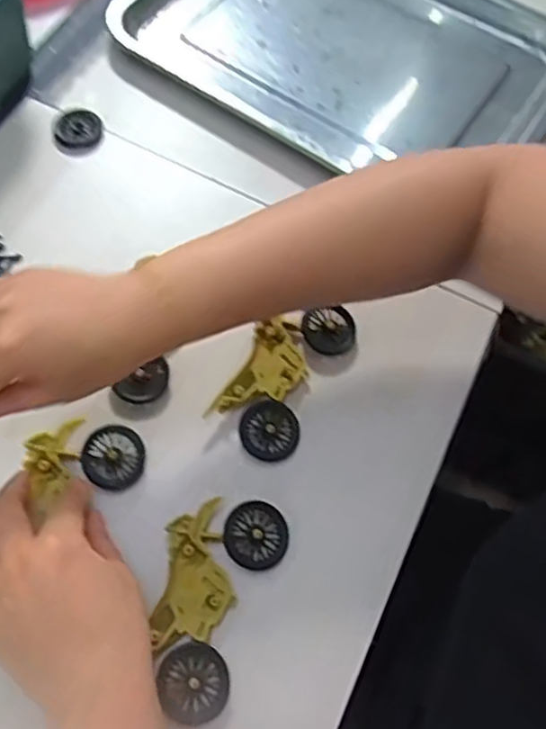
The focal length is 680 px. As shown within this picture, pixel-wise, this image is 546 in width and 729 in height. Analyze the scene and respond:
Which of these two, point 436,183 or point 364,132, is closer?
point 436,183

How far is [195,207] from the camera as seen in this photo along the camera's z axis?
50.8cm

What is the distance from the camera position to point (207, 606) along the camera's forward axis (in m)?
0.379

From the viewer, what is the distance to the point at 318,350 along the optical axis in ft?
1.504

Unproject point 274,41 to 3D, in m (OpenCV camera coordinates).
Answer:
(0.000, -0.279, 0.573)

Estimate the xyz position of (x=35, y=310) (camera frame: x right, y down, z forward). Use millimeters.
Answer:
(-115, -27, 317)

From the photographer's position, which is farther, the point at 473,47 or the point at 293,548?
the point at 473,47

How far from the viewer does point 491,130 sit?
1.866 ft

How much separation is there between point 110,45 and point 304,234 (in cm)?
31.0

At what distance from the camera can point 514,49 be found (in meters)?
0.595

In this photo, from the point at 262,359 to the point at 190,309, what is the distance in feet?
0.360

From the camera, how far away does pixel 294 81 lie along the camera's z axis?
56.0 cm

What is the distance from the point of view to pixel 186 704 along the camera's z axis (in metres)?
0.357

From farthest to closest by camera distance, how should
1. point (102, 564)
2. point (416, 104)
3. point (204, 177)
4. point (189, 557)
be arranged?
point (416, 104), point (204, 177), point (189, 557), point (102, 564)

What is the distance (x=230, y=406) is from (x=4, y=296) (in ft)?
0.531

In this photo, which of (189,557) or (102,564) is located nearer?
(102,564)

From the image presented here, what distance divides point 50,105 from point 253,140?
16.4cm

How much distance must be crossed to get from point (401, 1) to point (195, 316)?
1.426 feet

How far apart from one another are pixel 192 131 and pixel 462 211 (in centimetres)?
25.7

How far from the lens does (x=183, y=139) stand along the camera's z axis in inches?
20.56

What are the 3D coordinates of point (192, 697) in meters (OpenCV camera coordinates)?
(-0.043, 0.172, 0.358)

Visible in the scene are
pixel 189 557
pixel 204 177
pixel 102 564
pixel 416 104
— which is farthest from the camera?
pixel 416 104

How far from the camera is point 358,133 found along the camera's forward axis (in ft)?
1.796
